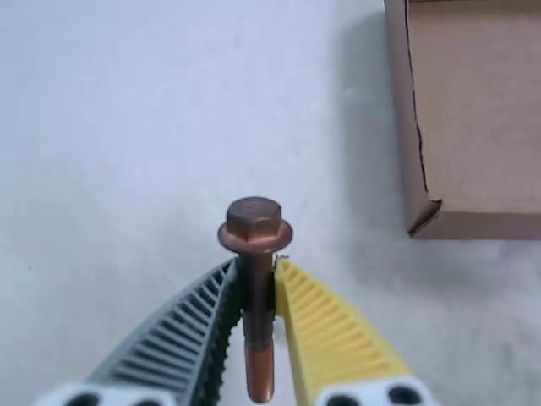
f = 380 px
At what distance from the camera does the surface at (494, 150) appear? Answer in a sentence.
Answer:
From the lens, the surface at (494, 150) is about 195 millimeters away.
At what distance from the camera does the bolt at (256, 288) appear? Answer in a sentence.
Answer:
From the lens, the bolt at (256, 288) is about 119 millimeters away.
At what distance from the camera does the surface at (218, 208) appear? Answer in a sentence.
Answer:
From the lens, the surface at (218, 208) is about 202 millimeters away.
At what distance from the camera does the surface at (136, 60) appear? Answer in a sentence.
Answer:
From the lens, the surface at (136, 60) is about 250 millimeters away.
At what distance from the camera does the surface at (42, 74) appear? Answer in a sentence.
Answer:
From the lens, the surface at (42, 74) is about 253 millimeters away.
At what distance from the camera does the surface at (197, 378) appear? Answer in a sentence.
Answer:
From the lens, the surface at (197, 378) is about 80 millimeters away.
